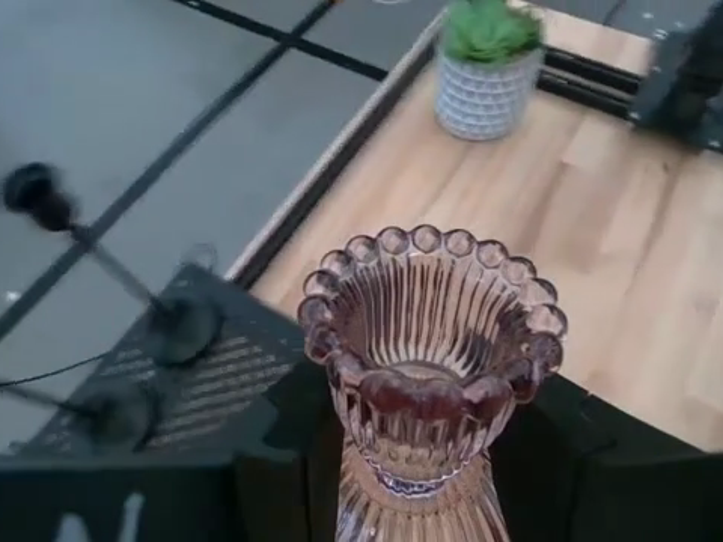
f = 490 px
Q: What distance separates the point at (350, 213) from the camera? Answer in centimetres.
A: about 63.9 cm
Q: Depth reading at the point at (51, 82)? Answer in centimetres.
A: about 206.1 cm
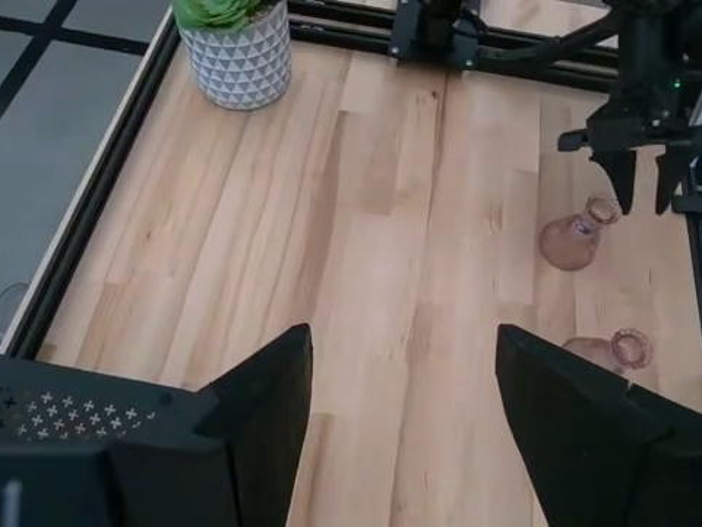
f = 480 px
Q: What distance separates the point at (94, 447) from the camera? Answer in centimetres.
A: about 3.6 cm
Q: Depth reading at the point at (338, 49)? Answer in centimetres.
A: about 70.0 cm
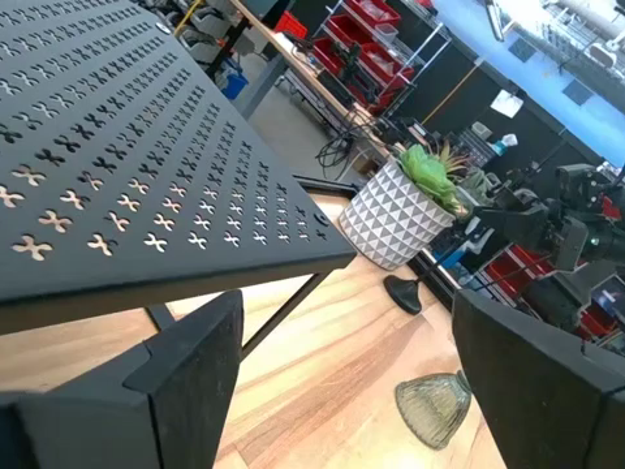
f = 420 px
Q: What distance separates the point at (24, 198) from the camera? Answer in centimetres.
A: about 9.6 cm
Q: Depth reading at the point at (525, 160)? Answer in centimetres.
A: about 432.6 cm
